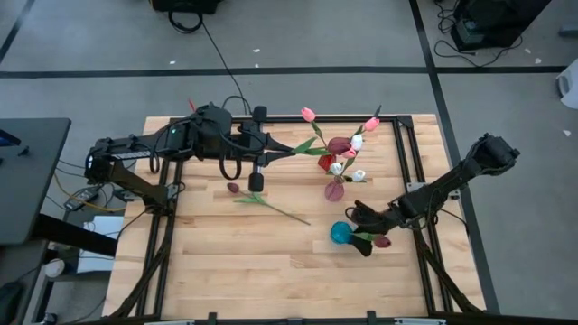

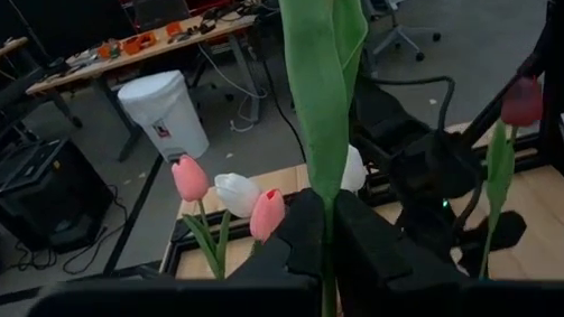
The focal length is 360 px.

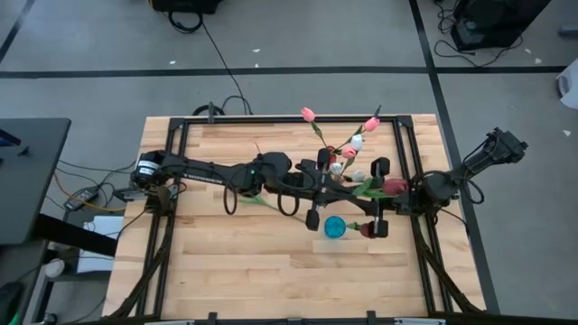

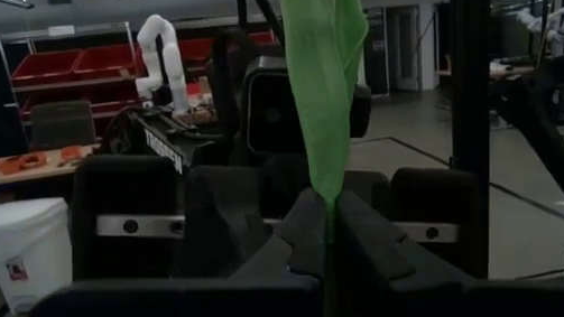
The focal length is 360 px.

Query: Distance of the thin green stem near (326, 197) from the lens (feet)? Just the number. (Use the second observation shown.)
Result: 0.3
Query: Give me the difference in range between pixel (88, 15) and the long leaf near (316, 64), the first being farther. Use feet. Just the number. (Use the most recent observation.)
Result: 14.3
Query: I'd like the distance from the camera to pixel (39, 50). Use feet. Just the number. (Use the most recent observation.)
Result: 12.0
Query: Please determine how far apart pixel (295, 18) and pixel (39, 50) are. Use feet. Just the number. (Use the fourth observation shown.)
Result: 14.4
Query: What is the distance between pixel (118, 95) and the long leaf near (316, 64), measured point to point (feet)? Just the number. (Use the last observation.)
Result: 12.5
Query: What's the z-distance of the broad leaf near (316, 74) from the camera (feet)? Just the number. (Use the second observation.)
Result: 0.3
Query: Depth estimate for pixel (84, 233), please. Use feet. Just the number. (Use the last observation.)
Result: 0.6
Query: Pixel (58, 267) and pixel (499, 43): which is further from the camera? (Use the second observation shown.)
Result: pixel (499, 43)
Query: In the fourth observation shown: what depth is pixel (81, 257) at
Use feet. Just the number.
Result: 0.6
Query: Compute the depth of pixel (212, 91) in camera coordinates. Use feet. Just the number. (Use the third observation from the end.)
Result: 11.9
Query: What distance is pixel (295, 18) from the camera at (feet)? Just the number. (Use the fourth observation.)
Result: 0.3
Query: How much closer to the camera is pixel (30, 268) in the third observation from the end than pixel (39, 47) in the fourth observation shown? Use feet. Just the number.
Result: 4.5
